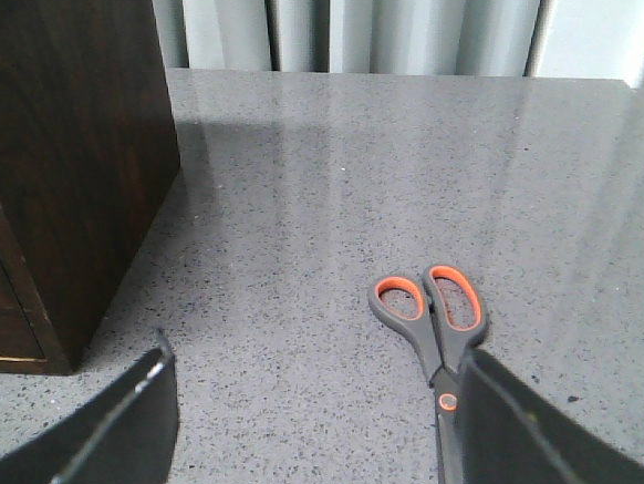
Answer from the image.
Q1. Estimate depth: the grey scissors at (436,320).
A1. 14 inches from the camera.

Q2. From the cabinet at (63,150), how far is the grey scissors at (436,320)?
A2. 10 inches or so.

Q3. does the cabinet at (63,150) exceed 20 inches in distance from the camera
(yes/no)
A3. no

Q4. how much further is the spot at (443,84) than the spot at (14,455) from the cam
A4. About 24 inches.

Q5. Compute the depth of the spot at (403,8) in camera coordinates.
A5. About 27 inches from the camera.

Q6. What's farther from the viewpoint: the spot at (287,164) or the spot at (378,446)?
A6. The farther one is the spot at (287,164).

